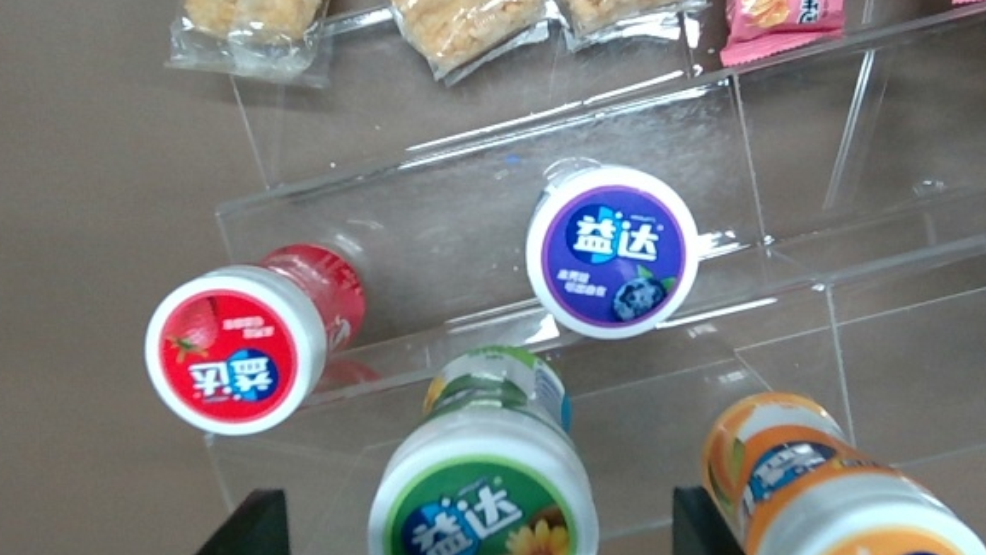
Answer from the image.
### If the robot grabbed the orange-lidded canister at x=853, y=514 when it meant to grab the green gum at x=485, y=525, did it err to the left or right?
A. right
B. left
A

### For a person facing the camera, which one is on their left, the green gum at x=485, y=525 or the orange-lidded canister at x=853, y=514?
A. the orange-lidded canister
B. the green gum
A

